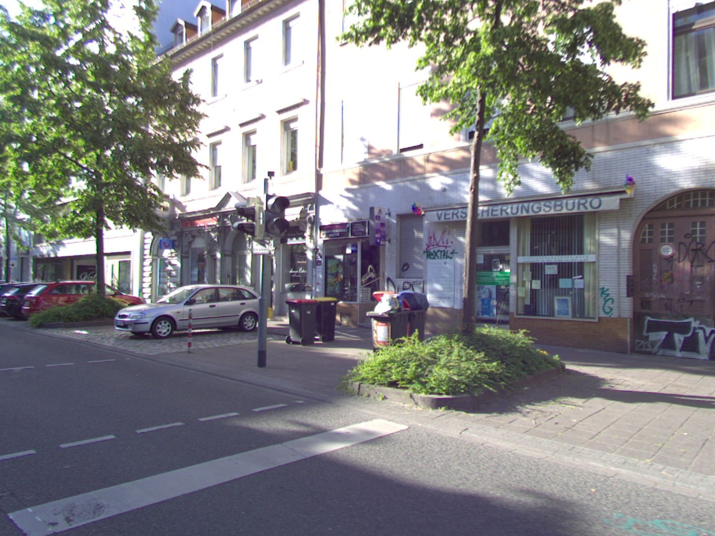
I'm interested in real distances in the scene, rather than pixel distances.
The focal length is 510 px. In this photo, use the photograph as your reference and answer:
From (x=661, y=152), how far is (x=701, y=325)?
356 centimetres

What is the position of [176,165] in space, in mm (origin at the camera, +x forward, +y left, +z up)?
(15747, 5537, 3060)

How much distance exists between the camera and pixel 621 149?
36.3 feet

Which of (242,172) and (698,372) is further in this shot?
(242,172)

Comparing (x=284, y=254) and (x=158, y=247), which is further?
(x=158, y=247)

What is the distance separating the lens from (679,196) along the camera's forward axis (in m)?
10.6

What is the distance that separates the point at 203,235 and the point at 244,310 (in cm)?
932

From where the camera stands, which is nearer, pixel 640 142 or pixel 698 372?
pixel 698 372

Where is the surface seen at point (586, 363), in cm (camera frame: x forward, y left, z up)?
(992, -451, -183)

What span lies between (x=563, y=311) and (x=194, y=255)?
18.2 meters

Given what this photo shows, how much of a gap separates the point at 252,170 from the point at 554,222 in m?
13.2

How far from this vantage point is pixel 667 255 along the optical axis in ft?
35.0

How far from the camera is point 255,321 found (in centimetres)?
1567

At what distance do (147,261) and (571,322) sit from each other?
71.9 ft

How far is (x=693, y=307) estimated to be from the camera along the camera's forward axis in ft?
33.9

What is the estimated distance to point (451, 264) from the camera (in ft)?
45.8

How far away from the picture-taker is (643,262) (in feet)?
36.1

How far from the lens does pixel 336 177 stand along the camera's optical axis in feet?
56.6

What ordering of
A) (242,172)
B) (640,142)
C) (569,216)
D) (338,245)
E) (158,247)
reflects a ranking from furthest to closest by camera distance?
(158,247), (242,172), (338,245), (569,216), (640,142)

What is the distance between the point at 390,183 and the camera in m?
15.6

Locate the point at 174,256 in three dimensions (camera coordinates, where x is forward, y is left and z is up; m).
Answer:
(24.85, 8.80, 0.54)

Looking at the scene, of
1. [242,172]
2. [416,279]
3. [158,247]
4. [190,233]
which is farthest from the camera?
[158,247]

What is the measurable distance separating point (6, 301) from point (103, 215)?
17.8 ft
